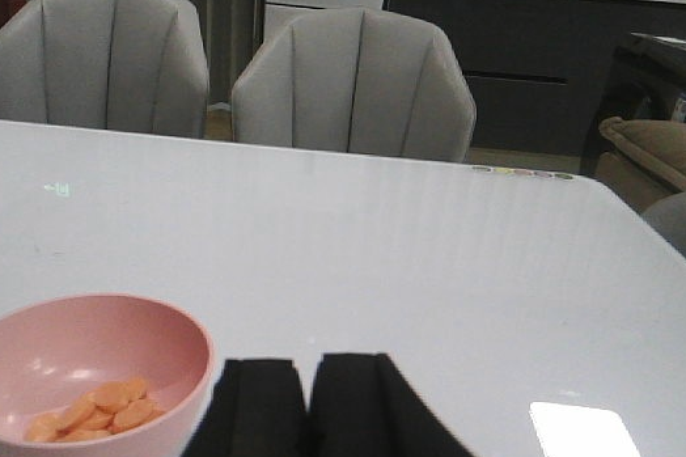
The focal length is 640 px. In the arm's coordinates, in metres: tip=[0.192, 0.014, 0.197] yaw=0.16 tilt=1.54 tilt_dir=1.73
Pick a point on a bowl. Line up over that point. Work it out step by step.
Bowl: pixel (77, 386)
Going straight down, the gripper lands at: (308, 406)
Gap right in the image ≈ -0.128 m
Gap up in the image ≈ 0.218 m
Image right, in the arm's axes = (cos(yaw), sin(yaw)) = (cos(0.16), sin(0.16)) = (0.987, 0.159)
Image up, in the arm's axes = (-sin(yaw), cos(yaw)) = (-0.159, 0.987)
Move = gap right × image right + gap up × image up = -0.128 × (0.987, 0.159) + 0.218 × (-0.159, 0.987) = (-0.161, 0.195) m
Goal = tip + move = (0.192, 0.014) + (-0.161, 0.195) = (0.031, 0.209) m
Distance to move = √((-0.161)² + 0.195²) = 0.253 m
Lined up already (within 0.02 m)? 0.253 ≥ 0.02, so no
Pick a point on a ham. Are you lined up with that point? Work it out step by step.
Ham: pixel (93, 409)
Going straight down, the gripper lands at: (308, 406)
Gap right in the image ≈ -0.114 m
Gap up in the image ≈ 0.203 m
Image right, in the arm's axes = (cos(yaw), sin(yaw)) = (cos(0.16), sin(0.16)) = (0.987, 0.159)
Image up, in the arm's axes = (-sin(yaw), cos(yaw)) = (-0.159, 0.987)
Move = gap right × image right + gap up × image up = -0.114 × (0.987, 0.159) + 0.203 × (-0.159, 0.987) = (-0.145, 0.182) m
Goal = tip + move = (0.192, 0.014) + (-0.145, 0.182) = (0.047, 0.196) m
Distance to move = √((-0.145)² + 0.182²) = 0.233 m
Lined up (within 0.02 m)? 0.233 ≥ 0.02, so no
